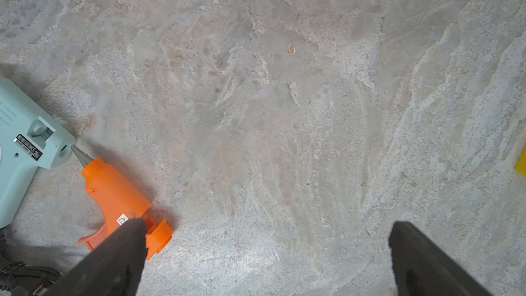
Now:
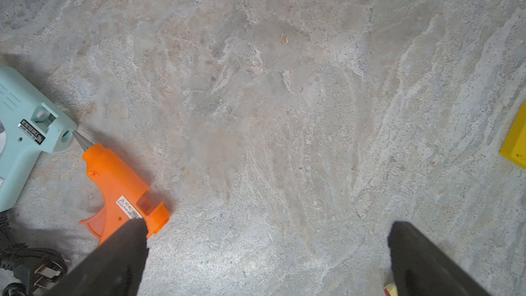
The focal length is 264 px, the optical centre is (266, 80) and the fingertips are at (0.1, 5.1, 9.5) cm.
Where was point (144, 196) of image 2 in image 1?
[146, 213]
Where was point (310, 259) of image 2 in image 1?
[318, 278]
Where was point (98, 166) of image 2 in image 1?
[97, 182]
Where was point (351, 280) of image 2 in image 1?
out of view
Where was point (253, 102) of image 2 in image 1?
[259, 115]
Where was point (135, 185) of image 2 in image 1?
[136, 202]
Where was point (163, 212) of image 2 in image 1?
[166, 229]
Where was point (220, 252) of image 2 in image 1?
[225, 271]
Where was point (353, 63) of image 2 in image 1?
[363, 74]
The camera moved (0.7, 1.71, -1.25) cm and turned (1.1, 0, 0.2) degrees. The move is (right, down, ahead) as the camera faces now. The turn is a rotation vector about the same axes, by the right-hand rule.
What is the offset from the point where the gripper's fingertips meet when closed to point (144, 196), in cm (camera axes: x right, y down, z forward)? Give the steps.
Same point in image 1: (146, 213)
Lens distortion: small
Corrected for the turn = (146, 213) rotated by (-1.1, 0, -0.2) degrees = (145, 220)
Shift in y = 220 - 196 = 24 px
Pixels from centre = 220 - 80 = 140 px
Depth = (focal length × move down - pixels from centre × move ahead) / shift = (264 × 1.71 - 140 × (-1.25)) / 24 = (451.44 - (-175)) / 24 = 626.44 / 24 = 26.1 cm
Right of the camera ≈ -12.1 cm
Down from the camera ≈ 10.6 cm
Offset = (right, down, depth) - fingertips = (-12.1, 10.6, 26.1) - (0.1, 5.1, 9.5) = (-12.2, 5.5, 16.6) cm
Between the fingers? no
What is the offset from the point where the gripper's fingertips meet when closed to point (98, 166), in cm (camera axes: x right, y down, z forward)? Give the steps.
Same point in image 1: (97, 182)
Lens distortion: small
Corrected for the turn = (97, 182) rotated by (-1.1, 0, -0.2) degrees = (96, 188)
Shift in y = 188 - 166 = 22 px
Pixels from centre = 188 - 80 = 108 px
Depth = (focal length × move down - pixels from centre × move ahead) / shift = (264 × 1.71 - 108 × (-1.25)) / 22 = (451.44 - (-135)) / 22 = 586.44 / 22 = 26.7 cm
Right of the camera ≈ -17.1 cm
Down from the camera ≈ 8.0 cm
Offset = (right, down, depth) - fingertips = (-17.1, 8.0, 26.7) - (0.1, 5.1, 9.5) = (-17.2, 2.9, 17.2) cm
Between the fingers? no
